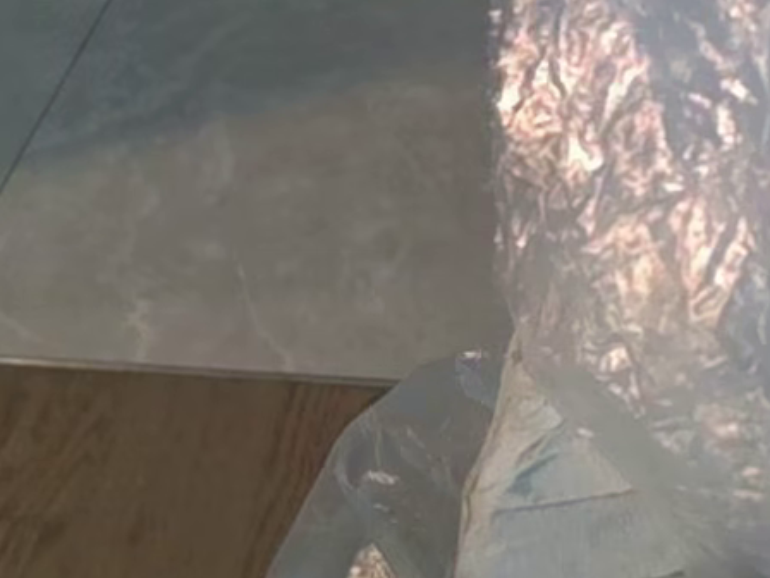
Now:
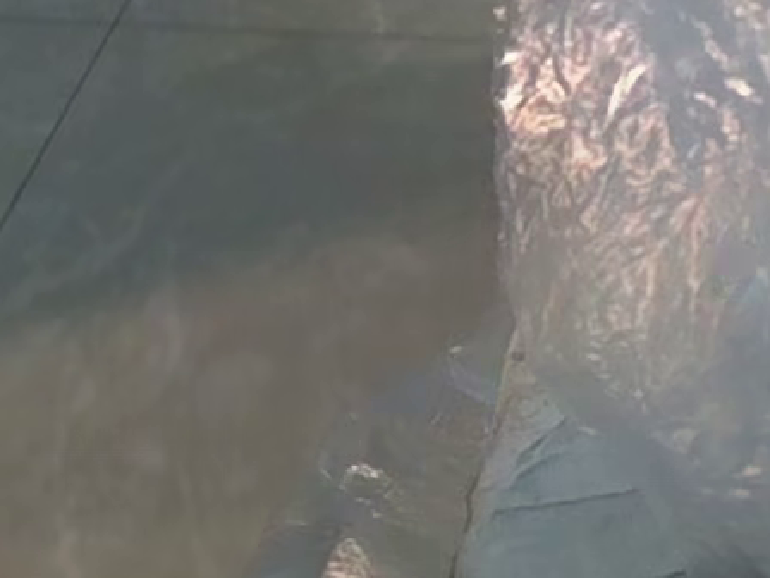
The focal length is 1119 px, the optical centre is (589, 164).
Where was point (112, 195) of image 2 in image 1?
[165, 48]
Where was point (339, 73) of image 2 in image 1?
out of view
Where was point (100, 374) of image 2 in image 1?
[163, 185]
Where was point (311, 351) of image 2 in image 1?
[346, 168]
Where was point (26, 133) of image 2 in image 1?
[85, 0]
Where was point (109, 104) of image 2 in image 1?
out of view
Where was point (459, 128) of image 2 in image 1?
out of view
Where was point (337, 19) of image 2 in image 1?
out of view
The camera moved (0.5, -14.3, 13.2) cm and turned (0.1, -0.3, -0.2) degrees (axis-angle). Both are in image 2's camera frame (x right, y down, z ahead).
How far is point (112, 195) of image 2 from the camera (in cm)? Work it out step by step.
Same point in image 1: (165, 48)
Lens distortion: small
Without the rotation = (165, 48) rotated by (-0.1, 0.3, 0.2) degrees = (172, 49)
Disparity in y = 49 - 195 = -146 px
Pixels from centre = 49 - 164 = -115 px
Depth = (focal length * move down - pixels from centre * move ahead) / disparity = (1119 * (-14.3) - (-115) * 13.2) / (-146) = (-16001.7 - (-1518)) / (-146) = -14483.7 / (-146) = 99.2 cm
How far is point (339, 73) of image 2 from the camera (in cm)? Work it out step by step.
Same point in image 1: out of view, so can't triangulate
Depth ≈ 111.8 cm
